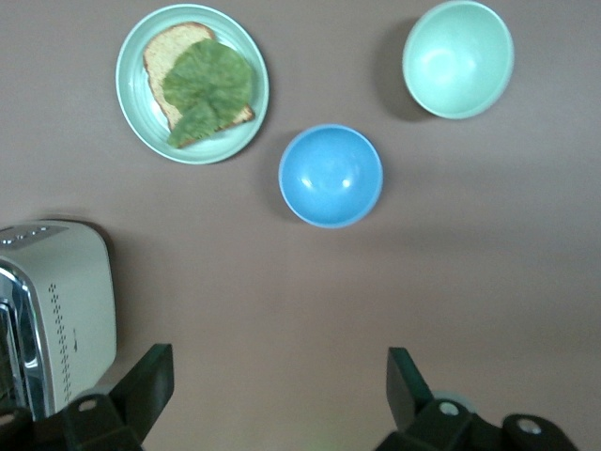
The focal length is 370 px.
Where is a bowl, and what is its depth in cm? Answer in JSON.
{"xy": [331, 178], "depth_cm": 52.1}
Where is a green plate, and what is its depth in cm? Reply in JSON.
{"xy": [145, 116], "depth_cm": 49.6}
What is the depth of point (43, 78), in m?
0.494
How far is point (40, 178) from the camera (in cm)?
52.6
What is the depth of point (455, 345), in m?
0.603
